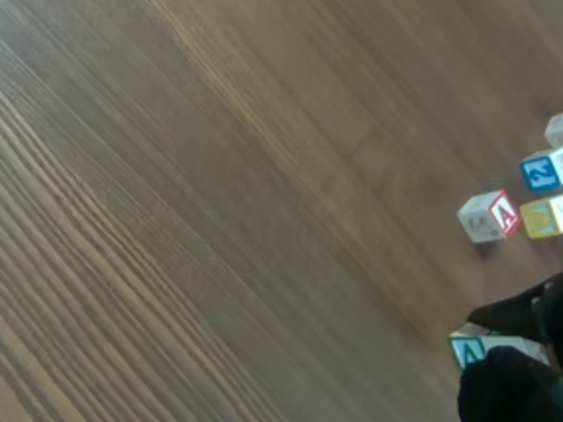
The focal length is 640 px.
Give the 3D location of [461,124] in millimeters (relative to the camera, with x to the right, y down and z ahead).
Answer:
(154, -77, 583)

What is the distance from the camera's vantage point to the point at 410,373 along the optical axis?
0.490 m

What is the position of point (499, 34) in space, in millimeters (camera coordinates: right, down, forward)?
(207, -172, 643)

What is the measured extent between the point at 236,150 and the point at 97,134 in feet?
0.329

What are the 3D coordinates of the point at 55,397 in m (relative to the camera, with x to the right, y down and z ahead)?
(-0.121, 0.100, 0.335)

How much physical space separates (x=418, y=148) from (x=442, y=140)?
0.105 ft

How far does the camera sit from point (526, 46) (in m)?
0.667

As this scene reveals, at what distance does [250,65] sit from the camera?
0.454 m

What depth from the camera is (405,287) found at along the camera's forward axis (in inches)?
19.80

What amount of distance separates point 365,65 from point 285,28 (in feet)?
0.262

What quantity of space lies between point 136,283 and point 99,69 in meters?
0.135

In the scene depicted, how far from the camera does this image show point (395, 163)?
1.715 ft

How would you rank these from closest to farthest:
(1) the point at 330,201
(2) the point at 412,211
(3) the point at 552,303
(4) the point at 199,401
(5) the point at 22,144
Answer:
(5) the point at 22,144, (4) the point at 199,401, (3) the point at 552,303, (1) the point at 330,201, (2) the point at 412,211

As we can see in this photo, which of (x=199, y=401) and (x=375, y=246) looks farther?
(x=375, y=246)

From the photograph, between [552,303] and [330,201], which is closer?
[552,303]

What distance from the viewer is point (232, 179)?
42.7 cm

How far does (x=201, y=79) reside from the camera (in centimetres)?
42.6

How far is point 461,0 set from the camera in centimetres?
62.0

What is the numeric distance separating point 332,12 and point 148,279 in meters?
0.271

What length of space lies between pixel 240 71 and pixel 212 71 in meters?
0.023

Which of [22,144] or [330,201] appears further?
[330,201]

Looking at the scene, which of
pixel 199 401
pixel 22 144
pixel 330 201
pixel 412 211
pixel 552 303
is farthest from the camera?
pixel 412 211

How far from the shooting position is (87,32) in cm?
38.1
